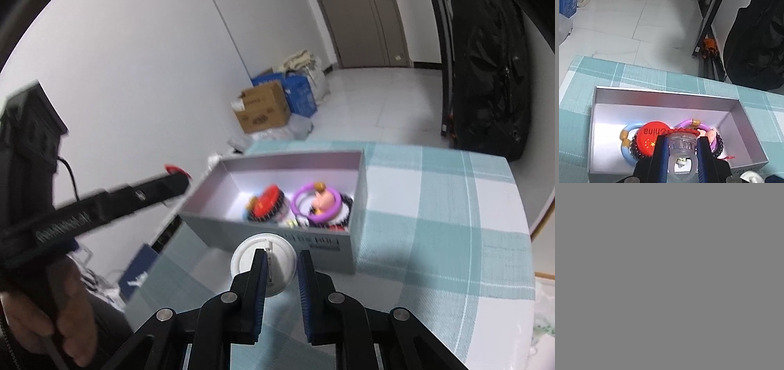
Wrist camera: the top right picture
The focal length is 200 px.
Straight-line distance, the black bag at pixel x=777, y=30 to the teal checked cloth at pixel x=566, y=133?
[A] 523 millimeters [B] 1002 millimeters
A
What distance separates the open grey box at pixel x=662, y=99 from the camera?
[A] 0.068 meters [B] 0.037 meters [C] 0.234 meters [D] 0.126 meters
C
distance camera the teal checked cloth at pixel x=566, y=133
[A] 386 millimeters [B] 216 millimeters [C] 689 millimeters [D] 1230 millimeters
B
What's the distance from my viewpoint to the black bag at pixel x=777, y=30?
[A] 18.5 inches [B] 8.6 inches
A
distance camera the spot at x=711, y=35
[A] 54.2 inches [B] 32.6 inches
A
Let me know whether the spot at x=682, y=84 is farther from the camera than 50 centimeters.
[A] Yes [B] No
B
